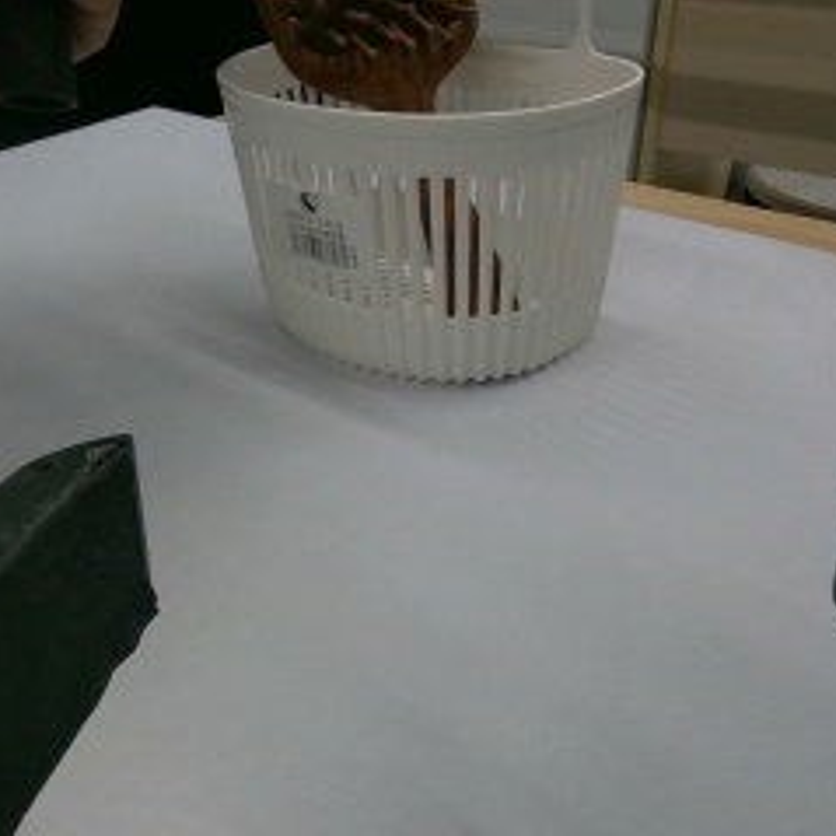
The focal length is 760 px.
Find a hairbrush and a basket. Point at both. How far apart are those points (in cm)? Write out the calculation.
Hairbrush: pixel (369, 40), depth ≈ 27.8 cm
Basket: pixel (438, 260), depth ≈ 25.8 cm
Gap in the image plane ≈ 8.9 cm
Depth gap = 27.8 - 25.8 = 2.0 cm
Distance = √(gap in the image plane² + depth gap²) = √(8.9² + 2.0²) = 9.1 cm
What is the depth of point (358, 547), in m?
0.225
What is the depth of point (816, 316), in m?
0.329
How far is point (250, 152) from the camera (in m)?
0.270
